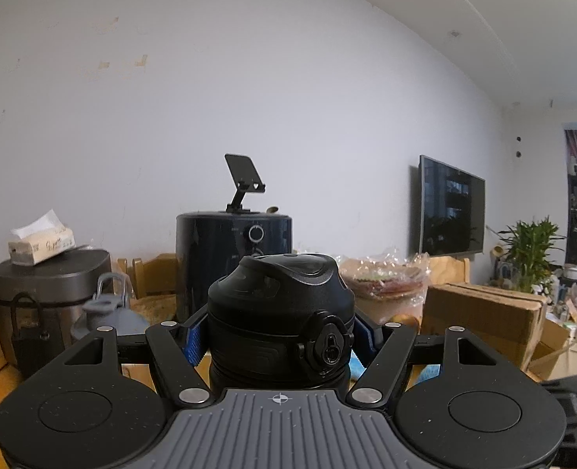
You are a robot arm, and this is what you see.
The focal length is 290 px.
**Question:** How far away does the surface at (150, 7) sit from the point where this was shot in cm?
**Answer:** 77.0 centimeters or so.

**Question:** 200 centimeters: is the surface at (281, 200) farther than that from the camera?
**Answer:** nope

**Question:** Which has the larger depth value, the surface at (386, 96) or the surface at (153, 150)?
**Answer:** The surface at (386, 96) is the farther one.

**Question:** Who is nearer to the camera, the surface at (306, 17) or the surface at (264, 321)?
**Answer:** The surface at (264, 321).

**Question:** how far is the surface at (264, 321) from the surface at (153, 150) in real life
Measure in cm.
**Answer:** Around 93.5 centimeters, point to point.

